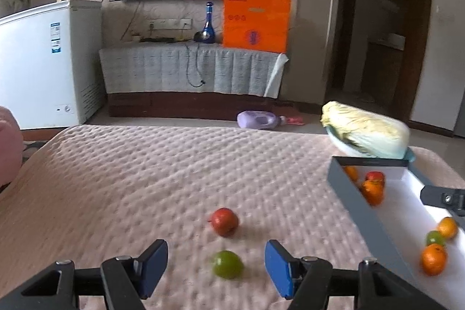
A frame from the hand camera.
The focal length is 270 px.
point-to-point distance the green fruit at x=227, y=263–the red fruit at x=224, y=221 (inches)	2
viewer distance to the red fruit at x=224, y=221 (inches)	12
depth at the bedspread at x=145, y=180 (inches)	15
